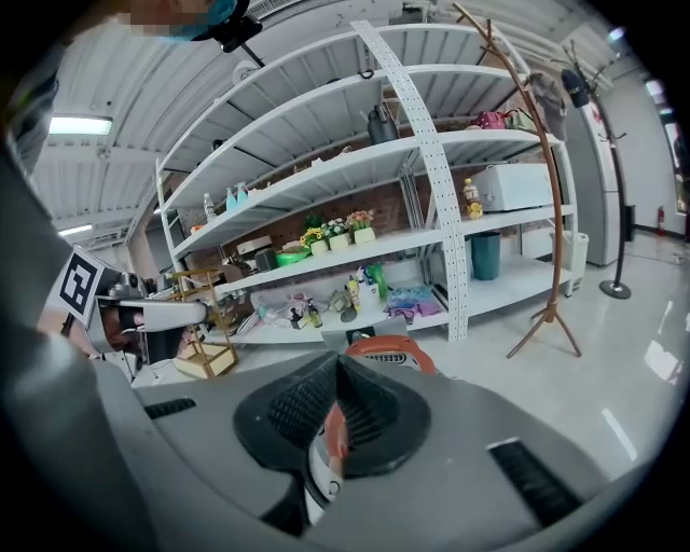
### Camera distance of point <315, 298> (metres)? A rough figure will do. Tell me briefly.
Depth: 1.6 m.

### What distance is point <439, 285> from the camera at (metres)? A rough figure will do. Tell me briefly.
It's about 1.2 m away.

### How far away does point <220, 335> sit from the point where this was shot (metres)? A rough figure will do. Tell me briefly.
It's 1.2 m away.

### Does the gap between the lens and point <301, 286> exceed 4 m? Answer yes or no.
no

